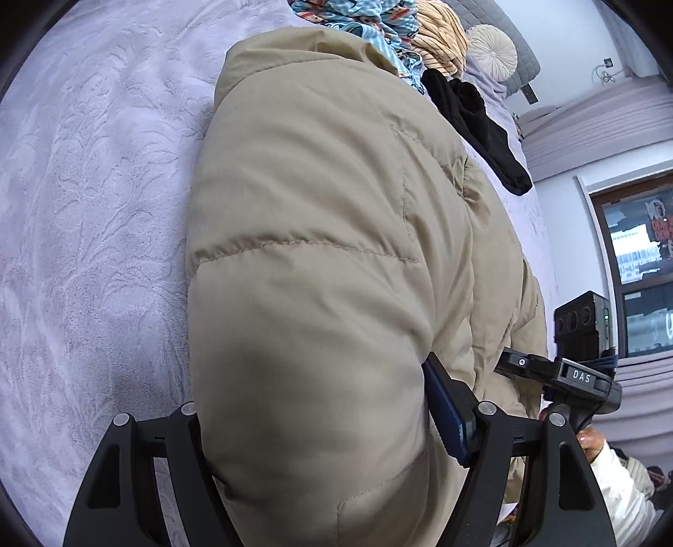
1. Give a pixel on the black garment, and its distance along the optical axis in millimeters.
(475, 126), 461 mm
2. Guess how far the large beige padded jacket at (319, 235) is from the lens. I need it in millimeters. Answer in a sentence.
Measured from the camera, the large beige padded jacket at (319, 235) is 81 mm away.
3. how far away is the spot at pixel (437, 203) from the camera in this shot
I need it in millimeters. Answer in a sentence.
From the look of it, the spot at pixel (437, 203) is 112 mm from the camera.
